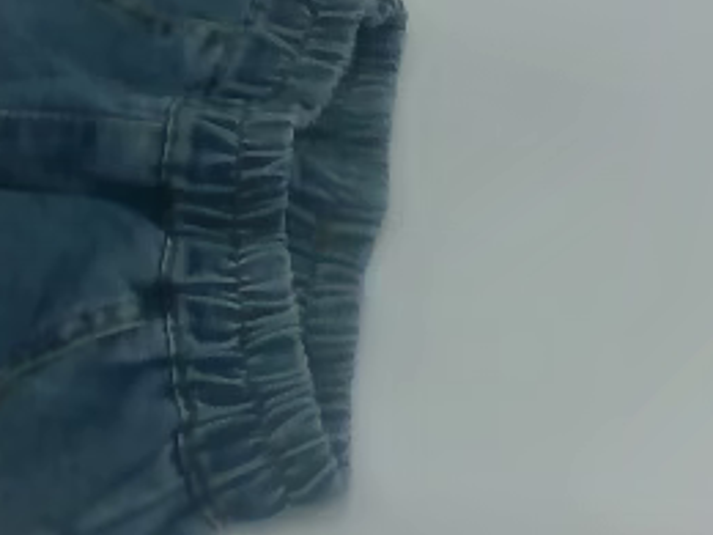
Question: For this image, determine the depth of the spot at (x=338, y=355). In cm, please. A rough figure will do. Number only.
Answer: 52

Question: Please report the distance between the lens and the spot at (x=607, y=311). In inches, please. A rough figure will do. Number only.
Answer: 22

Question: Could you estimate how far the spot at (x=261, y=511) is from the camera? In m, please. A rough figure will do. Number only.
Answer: 0.47

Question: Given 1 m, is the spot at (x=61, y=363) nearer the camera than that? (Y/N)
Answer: Y

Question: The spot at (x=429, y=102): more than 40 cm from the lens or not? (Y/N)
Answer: Y

